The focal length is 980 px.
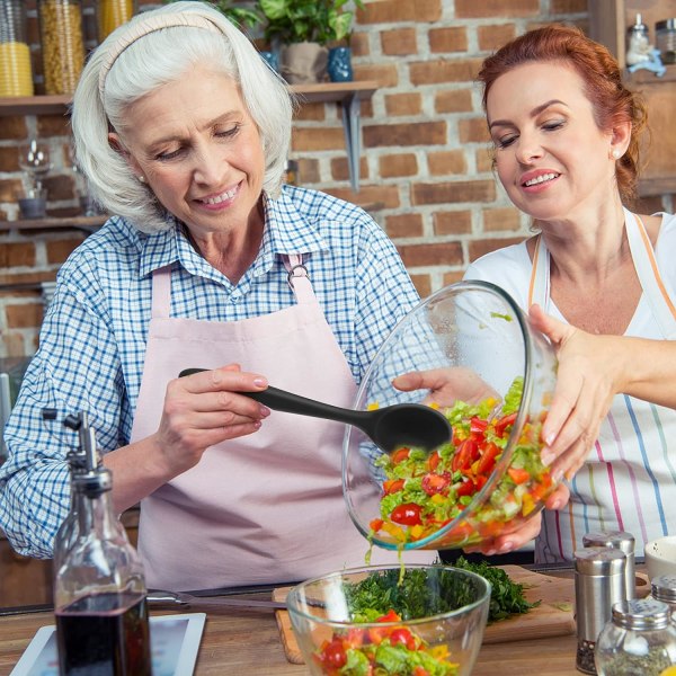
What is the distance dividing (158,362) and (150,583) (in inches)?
14.2

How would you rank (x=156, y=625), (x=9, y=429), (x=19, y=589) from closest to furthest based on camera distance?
(x=156, y=625)
(x=9, y=429)
(x=19, y=589)

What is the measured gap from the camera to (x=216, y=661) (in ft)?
3.52

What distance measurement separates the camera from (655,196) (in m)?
2.88

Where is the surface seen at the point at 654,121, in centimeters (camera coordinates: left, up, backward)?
(-86, 59, -267)

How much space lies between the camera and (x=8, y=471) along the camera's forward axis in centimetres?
149

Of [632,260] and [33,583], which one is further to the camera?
[33,583]

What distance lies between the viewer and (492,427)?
39.8 inches

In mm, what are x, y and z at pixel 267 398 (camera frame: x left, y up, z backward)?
(82, -70, -1148)

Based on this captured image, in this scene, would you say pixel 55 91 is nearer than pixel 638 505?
No

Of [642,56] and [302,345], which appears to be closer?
[302,345]

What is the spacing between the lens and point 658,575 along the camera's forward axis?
3.52ft

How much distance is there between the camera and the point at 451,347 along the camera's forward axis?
1.16m

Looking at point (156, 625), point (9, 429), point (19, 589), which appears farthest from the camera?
point (19, 589)

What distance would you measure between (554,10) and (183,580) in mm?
2076

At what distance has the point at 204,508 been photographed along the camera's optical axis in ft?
5.00

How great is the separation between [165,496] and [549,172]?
31.1 inches

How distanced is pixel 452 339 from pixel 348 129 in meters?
1.77

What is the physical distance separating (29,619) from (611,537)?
2.38ft

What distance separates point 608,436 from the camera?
150 centimetres

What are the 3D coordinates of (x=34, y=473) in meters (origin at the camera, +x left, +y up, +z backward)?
(0.44, -0.20, -1.44)

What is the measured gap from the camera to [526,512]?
0.96 m

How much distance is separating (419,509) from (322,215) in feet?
2.53
